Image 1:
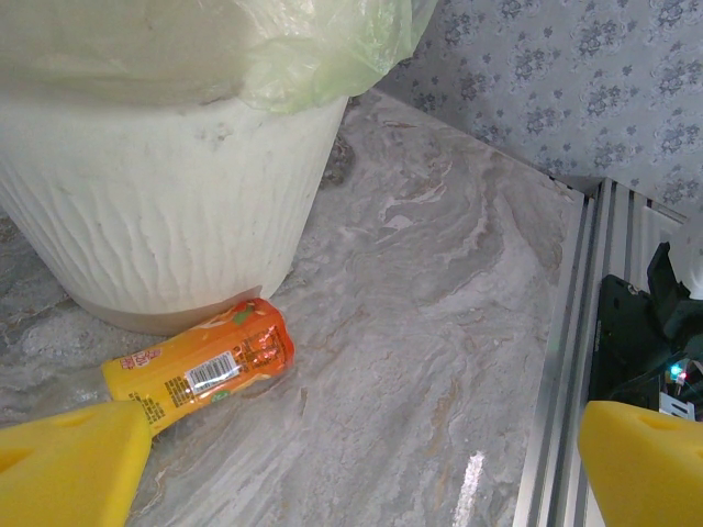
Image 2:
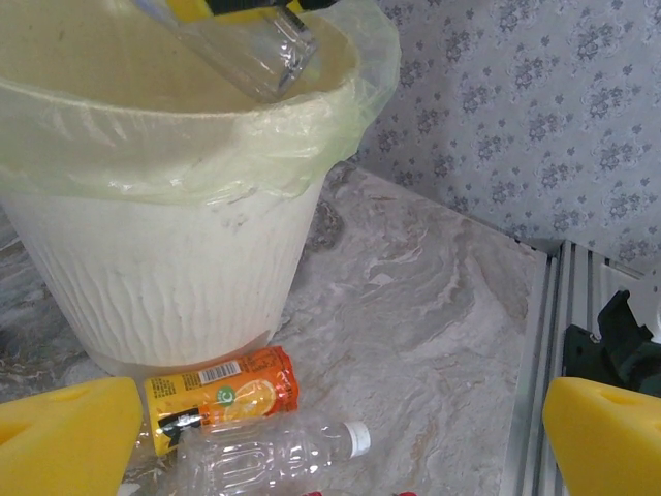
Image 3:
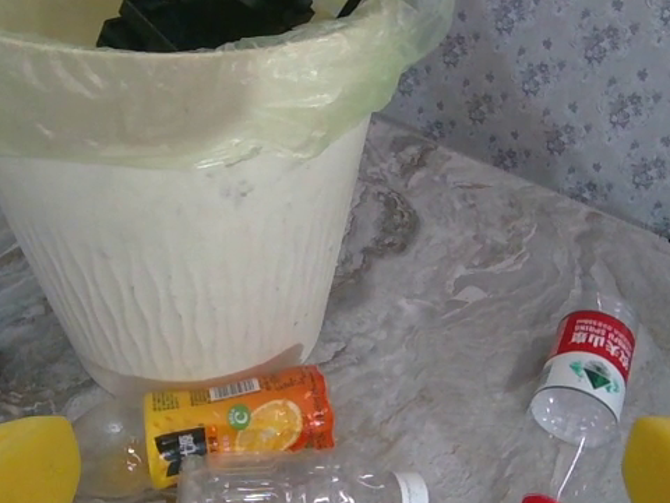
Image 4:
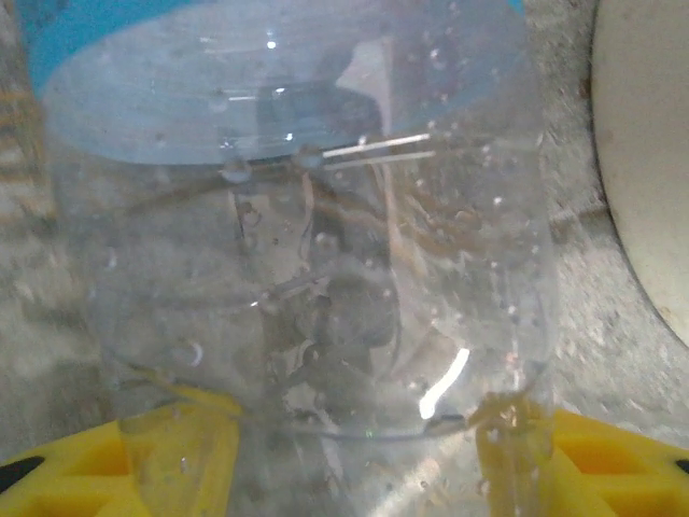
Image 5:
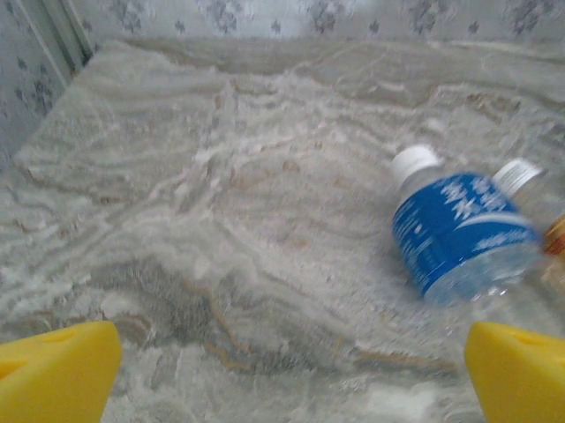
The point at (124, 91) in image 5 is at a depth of 351 millimeters.
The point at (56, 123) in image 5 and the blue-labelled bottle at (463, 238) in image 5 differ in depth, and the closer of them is the blue-labelled bottle at (463, 238) in image 5.
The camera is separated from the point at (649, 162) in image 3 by 674 millimeters.
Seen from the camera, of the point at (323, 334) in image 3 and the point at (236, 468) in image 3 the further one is the point at (323, 334) in image 3.
